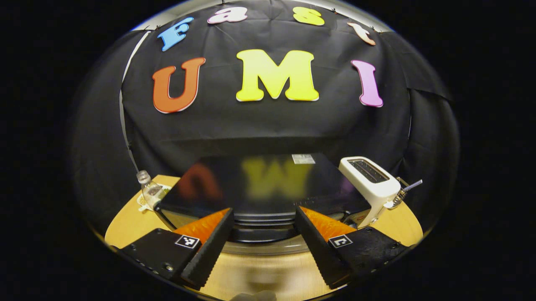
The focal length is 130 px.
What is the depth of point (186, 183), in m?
0.194
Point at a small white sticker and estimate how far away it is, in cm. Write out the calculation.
Pixel: (303, 159)
Edges: (292, 159), (313, 159)
Apparent size = 313 - 292 = 21 px
Real size ≈ 4.4 cm
Distance from the camera = focal length · real size / apparent size = 130 · 4.4 / 21 = 27.2 cm
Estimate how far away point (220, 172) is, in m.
0.228
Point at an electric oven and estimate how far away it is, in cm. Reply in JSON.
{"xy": [259, 188], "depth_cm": 18.5}
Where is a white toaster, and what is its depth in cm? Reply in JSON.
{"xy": [371, 183], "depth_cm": 21.2}
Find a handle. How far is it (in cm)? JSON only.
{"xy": [261, 233], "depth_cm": 13.1}
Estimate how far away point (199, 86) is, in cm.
44.5
